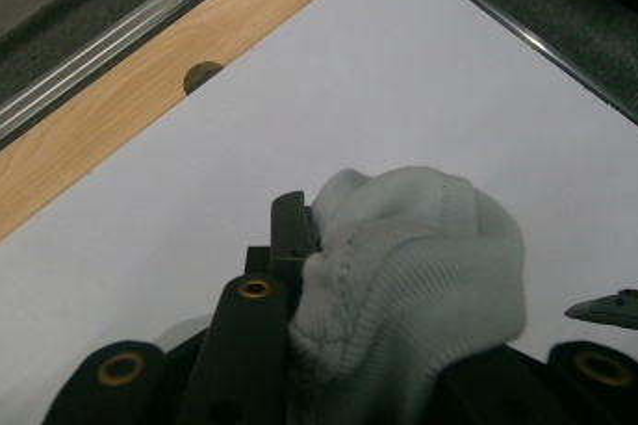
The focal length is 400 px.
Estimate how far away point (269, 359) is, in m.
0.060
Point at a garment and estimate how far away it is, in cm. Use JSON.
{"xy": [412, 299], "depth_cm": 6.4}
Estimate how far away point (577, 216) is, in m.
0.332
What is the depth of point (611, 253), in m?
0.321
